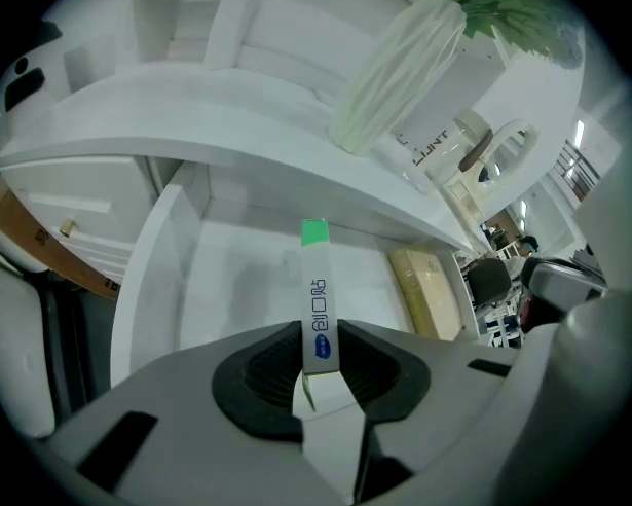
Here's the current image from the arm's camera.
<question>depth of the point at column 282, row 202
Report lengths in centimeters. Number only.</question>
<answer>22.1</answer>
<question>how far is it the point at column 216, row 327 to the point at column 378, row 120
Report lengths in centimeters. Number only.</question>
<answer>26.8</answer>
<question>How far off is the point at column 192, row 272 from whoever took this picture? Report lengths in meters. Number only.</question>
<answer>0.147</answer>
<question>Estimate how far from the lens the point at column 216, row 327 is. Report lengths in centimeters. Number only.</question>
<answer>13.6</answer>
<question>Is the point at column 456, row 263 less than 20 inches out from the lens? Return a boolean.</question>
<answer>True</answer>
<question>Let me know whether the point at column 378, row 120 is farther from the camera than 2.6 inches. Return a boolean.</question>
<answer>True</answer>
